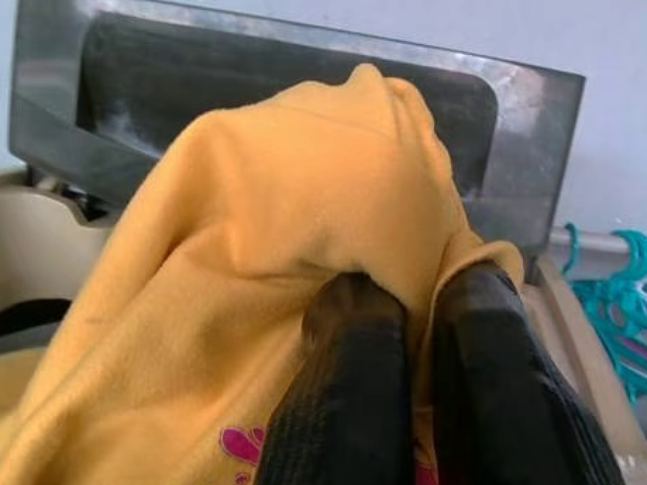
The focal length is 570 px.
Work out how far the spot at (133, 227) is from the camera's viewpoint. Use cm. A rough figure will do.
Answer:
10 cm
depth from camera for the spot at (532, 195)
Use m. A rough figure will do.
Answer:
0.37 m
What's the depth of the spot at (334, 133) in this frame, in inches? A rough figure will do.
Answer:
4 in
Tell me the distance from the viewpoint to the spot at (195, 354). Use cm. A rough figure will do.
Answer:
10 cm
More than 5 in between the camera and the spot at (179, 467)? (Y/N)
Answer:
N
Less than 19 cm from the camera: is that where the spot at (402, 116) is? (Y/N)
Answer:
Y
